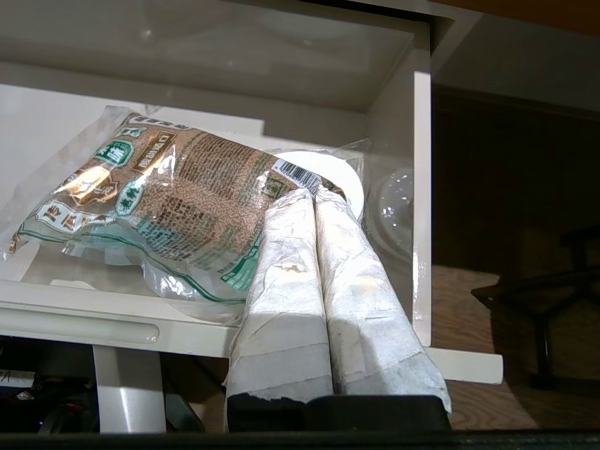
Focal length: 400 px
Compared with the surface at (414, 22), is the surface at (192, 207) farther from the camera?
No.
Looking at this photo, what's the depth of the surface at (163, 155), in m? Number only.
0.271
Does the camera see the surface at (187, 160) from a shorter distance than the surface at (507, 128)?
Yes.
How far would I have to move to get from the surface at (187, 160) to the surface at (527, 295) in a straight line, in m? Number only.
0.859
Tell me if the surface at (569, 306) is beyond 0.4 m from the camera.
Yes.
Now find how far the surface at (569, 306) is from the surface at (414, 22). In m, please. Number only.
0.788
For this image, determine the depth of the surface at (527, 295). In m, please. Number only.
0.893
